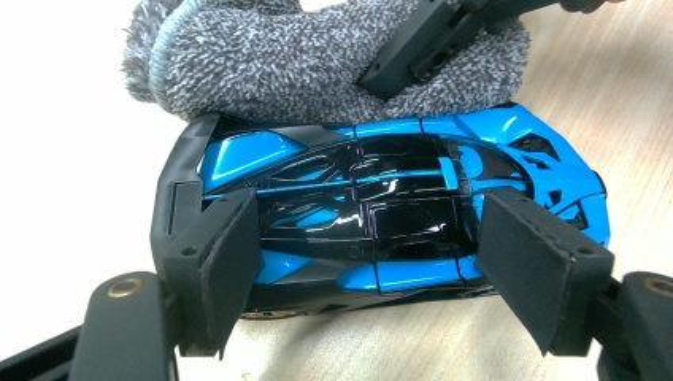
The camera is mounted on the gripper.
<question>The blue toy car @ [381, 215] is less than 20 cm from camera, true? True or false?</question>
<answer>true</answer>
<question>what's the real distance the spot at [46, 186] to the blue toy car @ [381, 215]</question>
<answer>approximately 14.3 cm</answer>
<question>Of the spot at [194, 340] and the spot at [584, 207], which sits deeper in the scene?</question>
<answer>the spot at [584, 207]</answer>
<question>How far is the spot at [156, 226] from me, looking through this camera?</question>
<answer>approximately 9.0 cm</answer>
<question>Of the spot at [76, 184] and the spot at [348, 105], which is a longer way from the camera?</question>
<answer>the spot at [76, 184]</answer>
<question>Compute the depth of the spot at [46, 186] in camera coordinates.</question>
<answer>approximately 14.6 cm</answer>
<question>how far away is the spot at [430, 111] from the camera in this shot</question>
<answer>approximately 12.7 cm</answer>
